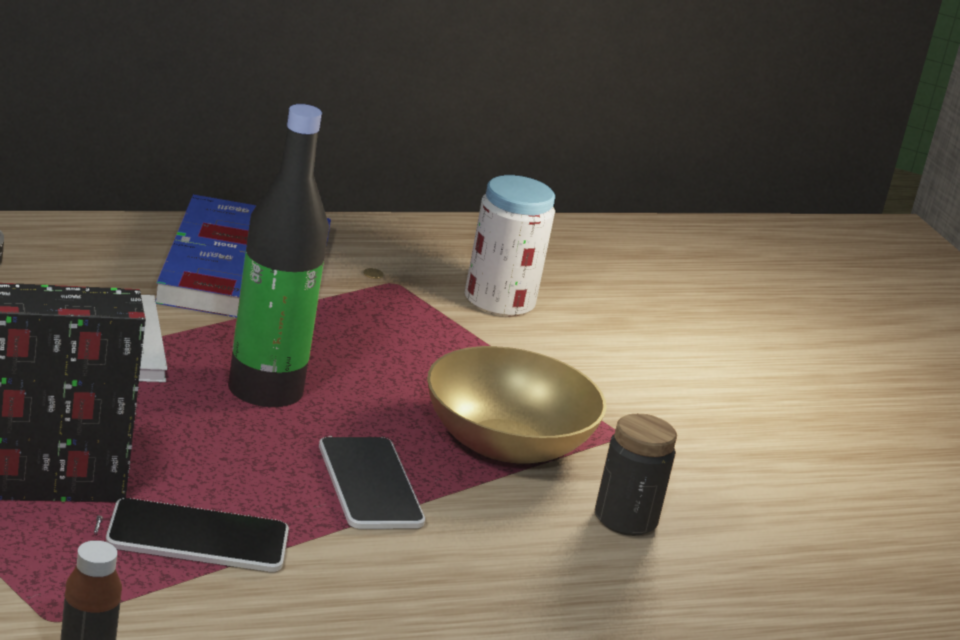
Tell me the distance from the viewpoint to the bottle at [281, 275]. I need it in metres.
roughly 2.02 m

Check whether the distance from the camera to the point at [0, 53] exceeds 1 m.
yes

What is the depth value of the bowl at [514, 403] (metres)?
roughly 2.15 m

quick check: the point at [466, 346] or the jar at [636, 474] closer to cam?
the jar at [636, 474]

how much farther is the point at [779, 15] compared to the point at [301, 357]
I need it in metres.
roughly 0.65 m

